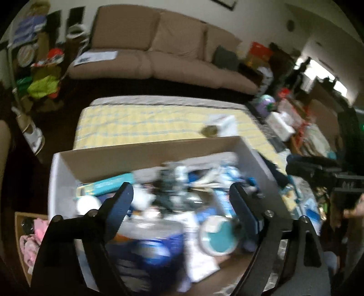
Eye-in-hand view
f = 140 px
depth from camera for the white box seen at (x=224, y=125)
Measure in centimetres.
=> It's 42.8 cm away.
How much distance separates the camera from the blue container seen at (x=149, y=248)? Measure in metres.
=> It's about 0.112 m away.
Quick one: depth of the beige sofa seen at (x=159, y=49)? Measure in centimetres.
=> It's roughly 111.8 cm from the lens.
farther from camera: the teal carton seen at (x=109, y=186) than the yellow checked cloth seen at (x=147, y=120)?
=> no
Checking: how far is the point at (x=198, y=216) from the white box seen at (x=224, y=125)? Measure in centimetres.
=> Around 29.6 cm, point to point.
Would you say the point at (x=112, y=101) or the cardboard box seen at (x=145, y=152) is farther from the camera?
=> That would be the point at (x=112, y=101).
